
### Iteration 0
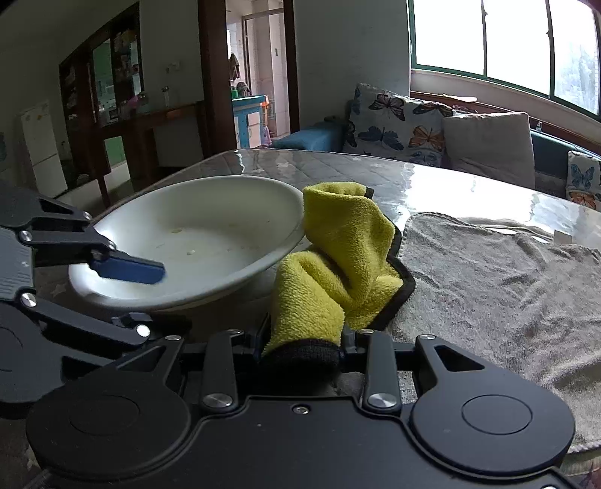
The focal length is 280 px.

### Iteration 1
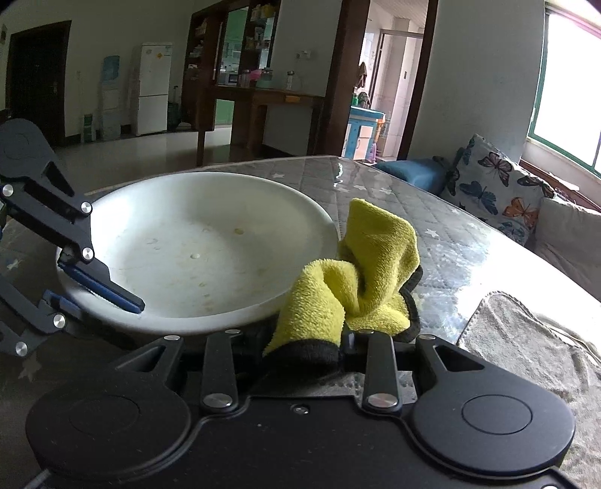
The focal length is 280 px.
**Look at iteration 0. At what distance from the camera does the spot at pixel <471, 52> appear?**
1.64 metres

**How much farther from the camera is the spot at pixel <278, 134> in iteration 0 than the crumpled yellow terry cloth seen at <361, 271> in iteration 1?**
3.76 metres


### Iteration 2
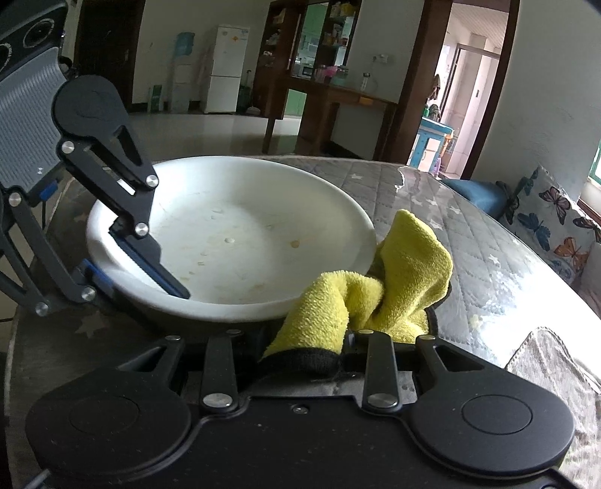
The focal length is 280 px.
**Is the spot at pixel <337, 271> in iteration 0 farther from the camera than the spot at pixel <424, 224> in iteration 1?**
No

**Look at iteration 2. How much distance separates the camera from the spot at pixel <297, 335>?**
0.10 metres


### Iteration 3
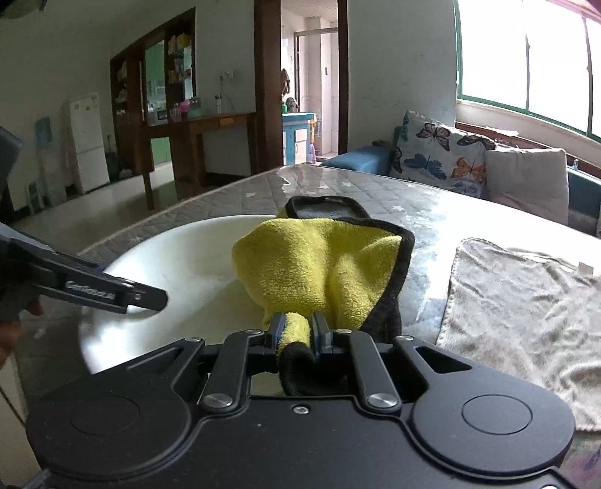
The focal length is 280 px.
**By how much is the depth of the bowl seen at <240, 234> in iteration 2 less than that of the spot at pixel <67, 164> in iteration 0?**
2.70 metres

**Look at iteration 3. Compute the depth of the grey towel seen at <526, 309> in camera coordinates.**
0.21 metres

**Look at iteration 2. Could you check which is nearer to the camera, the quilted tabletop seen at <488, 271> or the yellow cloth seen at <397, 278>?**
The yellow cloth

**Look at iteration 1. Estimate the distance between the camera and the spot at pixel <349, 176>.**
0.52 metres

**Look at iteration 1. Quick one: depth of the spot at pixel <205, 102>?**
2.86 metres

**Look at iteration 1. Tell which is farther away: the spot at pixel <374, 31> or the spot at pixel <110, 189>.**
The spot at pixel <374, 31>

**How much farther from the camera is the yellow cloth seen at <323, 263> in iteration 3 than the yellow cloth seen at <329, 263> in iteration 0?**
0.04 metres

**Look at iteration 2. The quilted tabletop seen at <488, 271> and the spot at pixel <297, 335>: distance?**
0.32 metres

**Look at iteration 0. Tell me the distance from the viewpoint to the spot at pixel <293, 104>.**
1.86 metres

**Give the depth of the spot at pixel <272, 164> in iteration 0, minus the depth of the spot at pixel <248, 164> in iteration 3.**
-1.98 metres

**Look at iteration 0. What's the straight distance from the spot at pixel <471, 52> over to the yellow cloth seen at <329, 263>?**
2.71 metres

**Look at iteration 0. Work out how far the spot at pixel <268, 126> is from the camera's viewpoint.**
3.70 metres

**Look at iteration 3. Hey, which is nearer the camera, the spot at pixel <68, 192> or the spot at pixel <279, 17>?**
The spot at pixel <279, 17>

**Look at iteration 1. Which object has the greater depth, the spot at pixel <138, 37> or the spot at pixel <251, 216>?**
The spot at pixel <138, 37>

